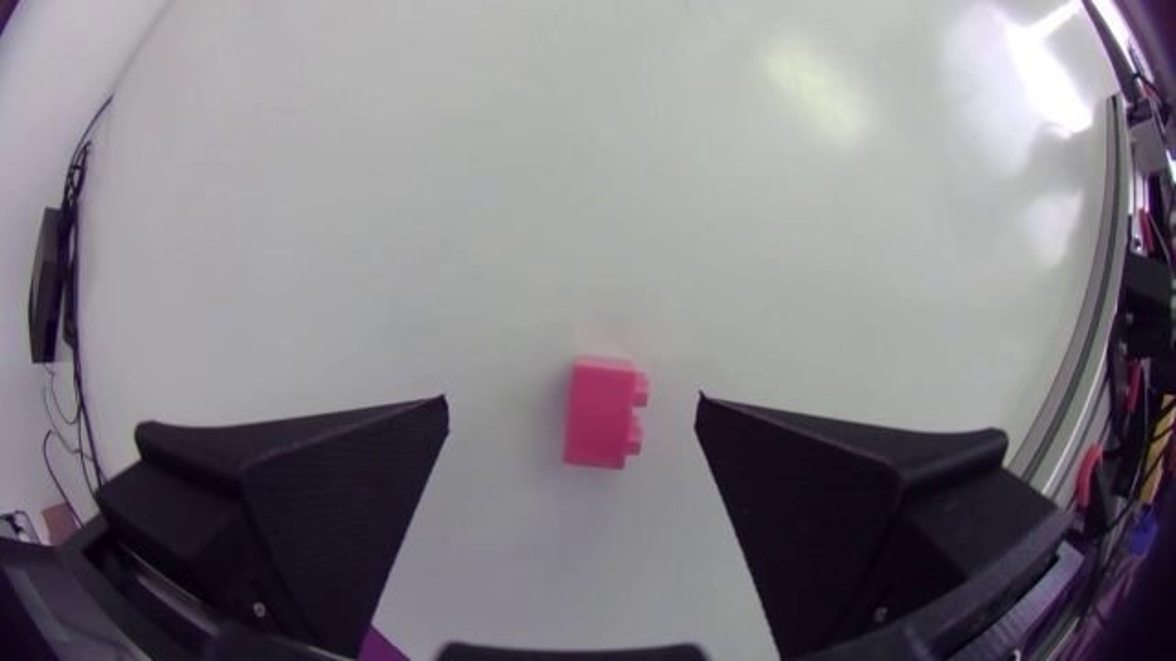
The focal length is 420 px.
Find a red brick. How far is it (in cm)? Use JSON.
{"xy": [603, 412], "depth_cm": 12.2}
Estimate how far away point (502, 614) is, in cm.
15.3
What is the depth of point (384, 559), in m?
0.07
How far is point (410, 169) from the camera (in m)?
0.17
